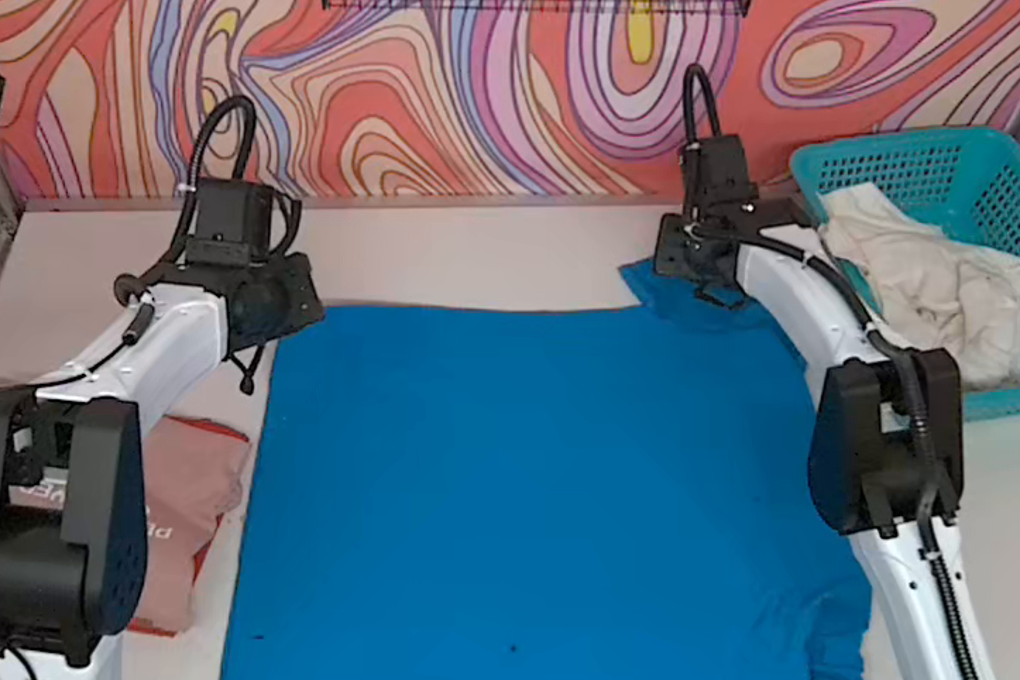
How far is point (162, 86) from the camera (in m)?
1.160
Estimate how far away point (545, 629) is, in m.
0.890
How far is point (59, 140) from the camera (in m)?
1.208
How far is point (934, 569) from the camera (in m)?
0.716
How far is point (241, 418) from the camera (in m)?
1.040
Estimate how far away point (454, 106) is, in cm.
119.1
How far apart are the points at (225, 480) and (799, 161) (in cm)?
69.9
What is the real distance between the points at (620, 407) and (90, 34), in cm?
68.3
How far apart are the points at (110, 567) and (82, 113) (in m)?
0.771
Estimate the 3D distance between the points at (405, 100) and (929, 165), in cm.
60.8
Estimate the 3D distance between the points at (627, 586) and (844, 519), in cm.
23.2
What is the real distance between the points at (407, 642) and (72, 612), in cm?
40.9
